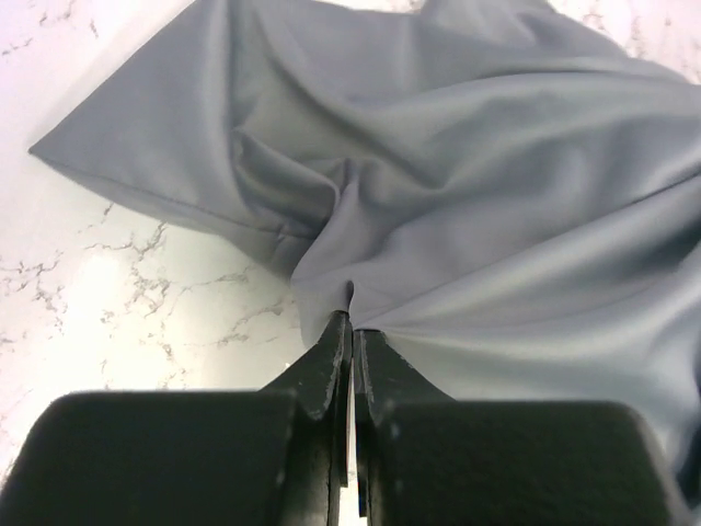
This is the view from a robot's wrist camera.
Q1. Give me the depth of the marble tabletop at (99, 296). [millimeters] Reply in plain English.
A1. The marble tabletop at (99, 296) appears at a camera distance of 214 millimeters.

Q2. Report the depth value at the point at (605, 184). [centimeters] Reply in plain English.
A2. Relative to the camera, the point at (605, 184) sits at a depth of 26.8 centimeters.

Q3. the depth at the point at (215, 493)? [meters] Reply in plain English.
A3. From where the picture was taken, the point at (215, 493) is about 0.030 meters away.

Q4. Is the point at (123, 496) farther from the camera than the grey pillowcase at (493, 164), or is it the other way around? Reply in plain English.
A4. Of the point at (123, 496) and the grey pillowcase at (493, 164), the more remote from the camera is the grey pillowcase at (493, 164).

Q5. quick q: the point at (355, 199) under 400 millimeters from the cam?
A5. Yes.

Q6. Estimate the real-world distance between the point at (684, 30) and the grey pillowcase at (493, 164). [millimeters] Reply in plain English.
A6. From the point at (684, 30) to the grey pillowcase at (493, 164) it is 340 millimeters.

